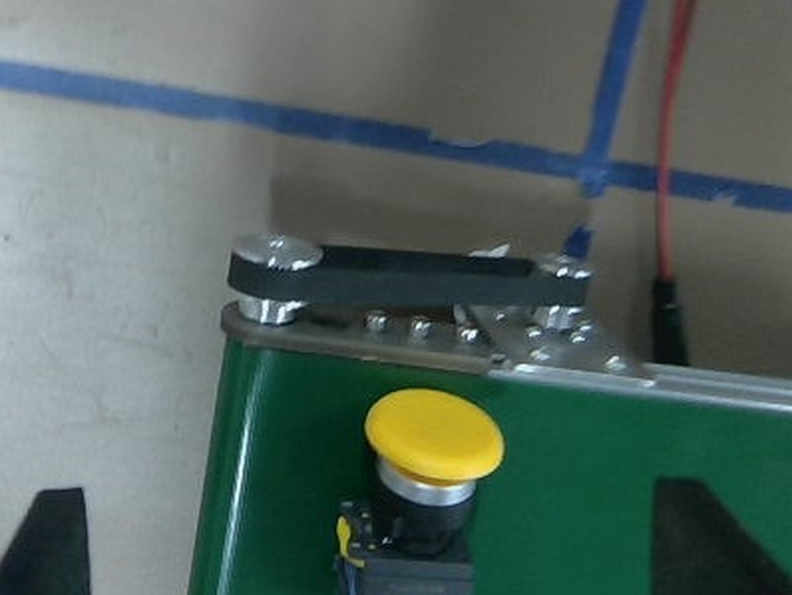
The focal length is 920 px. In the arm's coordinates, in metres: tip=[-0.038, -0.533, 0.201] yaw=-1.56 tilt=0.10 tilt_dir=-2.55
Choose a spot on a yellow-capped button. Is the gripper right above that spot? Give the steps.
Yellow-capped button: pixel (428, 432)
Where the gripper would land: (302, 260)
Gap right in the picture ≈ 0.038 m
Gap up in the picture ≈ -0.050 m
Picture right, in the arm's axes = (cos(yaw), sin(yaw)) = (cos(-1.56), sin(-1.56)) = (0.011, -1.000)
Picture up, in the arm's axes = (-sin(yaw), cos(yaw)) = (1.000, 0.011)
Move = gap right × picture right + gap up × picture up = 0.038 × (0.011, -1.000) + (-0.050) × (1.000, 0.011) = (-0.050, -0.039) m
New position = tip + move = (-0.038, -0.533) + (-0.050, -0.039) = (-0.088, -0.572) m
Length of the move = √((-0.050)² + (-0.039)²) = 0.063 m
Lined up (within 0.02 m)? 0.063 ≥ 0.02, so no
